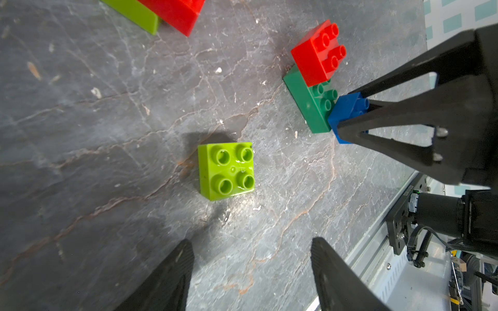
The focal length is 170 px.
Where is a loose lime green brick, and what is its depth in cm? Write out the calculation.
Pixel: (226, 170)
Edge pixels: (225, 143), (228, 197)
Size in the image = √((228 − 225)² + (197 − 143)²) = 54 px
Real size ≈ 3.1 cm
Distance = focal length × real size ÷ size in the image = 170 × 3.1 ÷ 54 = 9.8 cm
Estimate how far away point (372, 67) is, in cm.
26.2
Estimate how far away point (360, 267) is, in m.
0.234
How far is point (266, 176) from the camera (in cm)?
14.7
